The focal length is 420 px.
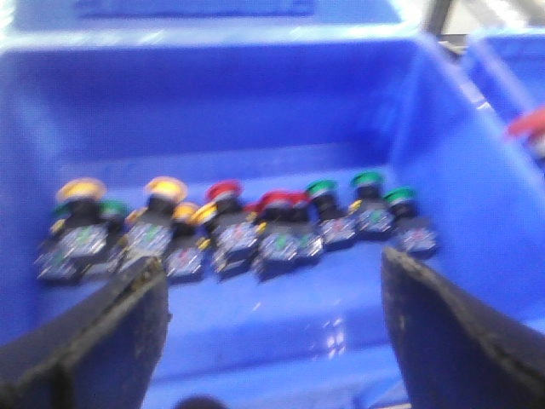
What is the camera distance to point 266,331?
0.395m

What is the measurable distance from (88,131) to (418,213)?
375mm

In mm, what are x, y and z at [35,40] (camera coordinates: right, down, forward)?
(-210, -128, 372)

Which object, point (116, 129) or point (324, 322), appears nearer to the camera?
point (324, 322)

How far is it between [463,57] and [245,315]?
36.6 centimetres

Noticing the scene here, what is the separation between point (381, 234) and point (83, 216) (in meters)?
0.299

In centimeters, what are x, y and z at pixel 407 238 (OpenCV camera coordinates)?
(14.1, 5.5, 43.9)

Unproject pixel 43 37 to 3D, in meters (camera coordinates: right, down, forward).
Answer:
(-0.207, -0.133, 0.378)

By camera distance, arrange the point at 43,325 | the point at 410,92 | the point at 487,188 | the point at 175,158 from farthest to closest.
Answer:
1. the point at 175,158
2. the point at 410,92
3. the point at 487,188
4. the point at 43,325

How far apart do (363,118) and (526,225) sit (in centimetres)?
24.4

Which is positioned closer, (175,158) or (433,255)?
(433,255)

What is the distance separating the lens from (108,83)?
411 millimetres

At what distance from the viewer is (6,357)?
65 millimetres

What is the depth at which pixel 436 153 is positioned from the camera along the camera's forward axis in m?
0.437

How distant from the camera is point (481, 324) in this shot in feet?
0.249

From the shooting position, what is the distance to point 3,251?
326mm

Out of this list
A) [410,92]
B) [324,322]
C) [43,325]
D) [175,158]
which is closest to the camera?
[43,325]

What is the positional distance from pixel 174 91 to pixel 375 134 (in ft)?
0.861

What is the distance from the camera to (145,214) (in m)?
0.389

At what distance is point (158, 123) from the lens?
1.518 ft

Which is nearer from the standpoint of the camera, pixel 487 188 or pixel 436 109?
pixel 487 188

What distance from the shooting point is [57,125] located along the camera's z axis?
436 mm

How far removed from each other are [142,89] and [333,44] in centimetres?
19.9
